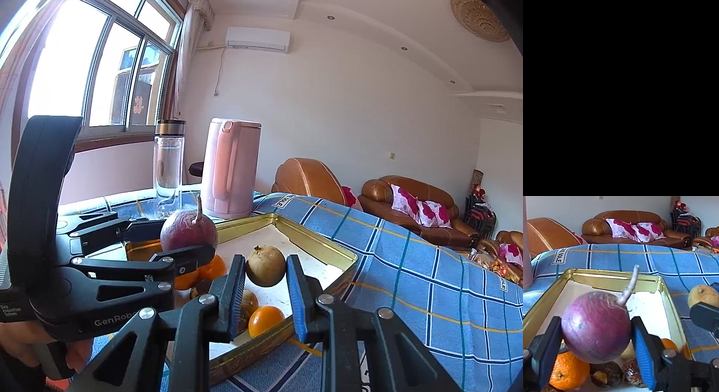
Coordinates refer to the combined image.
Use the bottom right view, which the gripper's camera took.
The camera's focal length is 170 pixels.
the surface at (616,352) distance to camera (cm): 10.0
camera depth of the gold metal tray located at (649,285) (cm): 34.2
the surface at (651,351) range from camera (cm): 8.5
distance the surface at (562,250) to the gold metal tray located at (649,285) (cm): 25.7
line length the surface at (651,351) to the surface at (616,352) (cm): 2.5
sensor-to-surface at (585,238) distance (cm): 247.4
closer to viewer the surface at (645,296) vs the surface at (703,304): surface at (703,304)
